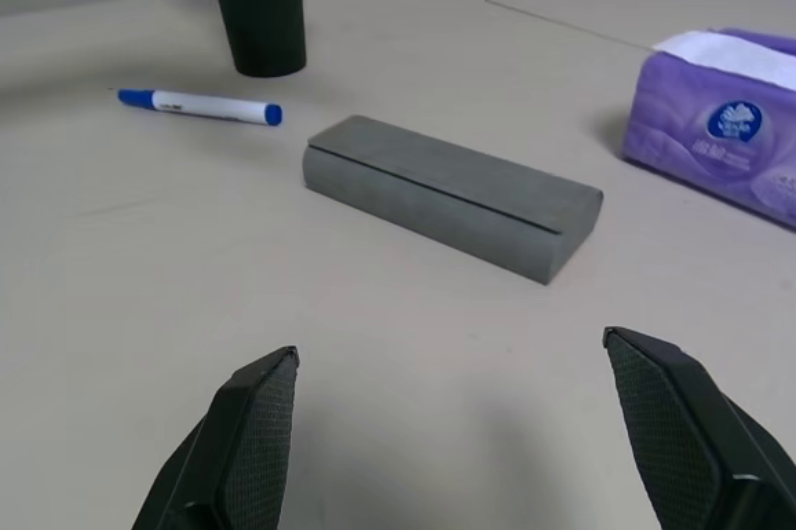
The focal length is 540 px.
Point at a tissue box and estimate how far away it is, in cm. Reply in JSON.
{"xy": [749, 123], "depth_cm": 28.0}
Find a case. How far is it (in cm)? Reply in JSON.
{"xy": [453, 190], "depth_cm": 27.1}
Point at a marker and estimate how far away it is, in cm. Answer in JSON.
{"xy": [197, 106], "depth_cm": 39.4}
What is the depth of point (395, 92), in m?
0.430
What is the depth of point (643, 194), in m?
0.319
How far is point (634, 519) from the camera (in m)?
0.178
